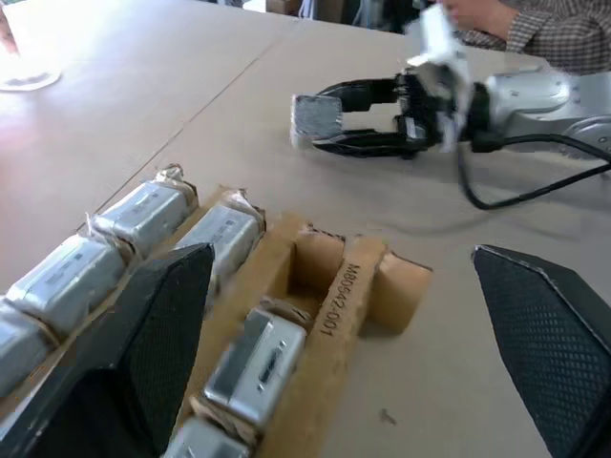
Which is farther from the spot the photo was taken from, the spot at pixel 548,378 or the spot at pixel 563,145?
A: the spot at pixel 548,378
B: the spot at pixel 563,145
B
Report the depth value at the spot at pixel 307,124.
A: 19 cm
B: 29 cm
B
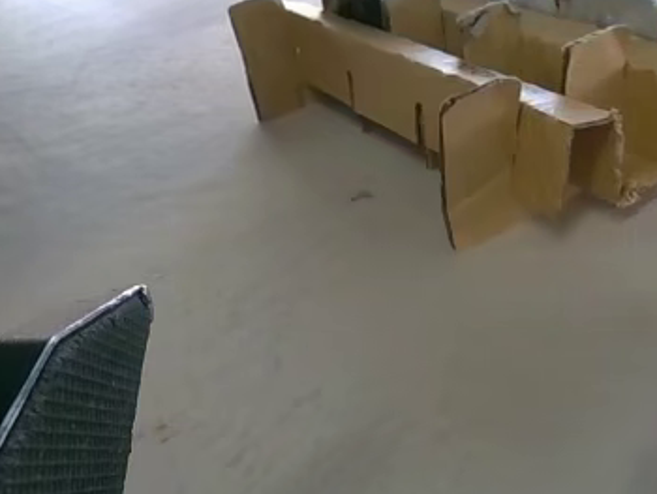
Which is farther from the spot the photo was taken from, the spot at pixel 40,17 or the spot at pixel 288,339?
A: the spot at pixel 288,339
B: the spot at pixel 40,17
B
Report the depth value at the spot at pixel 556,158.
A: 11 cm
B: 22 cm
B
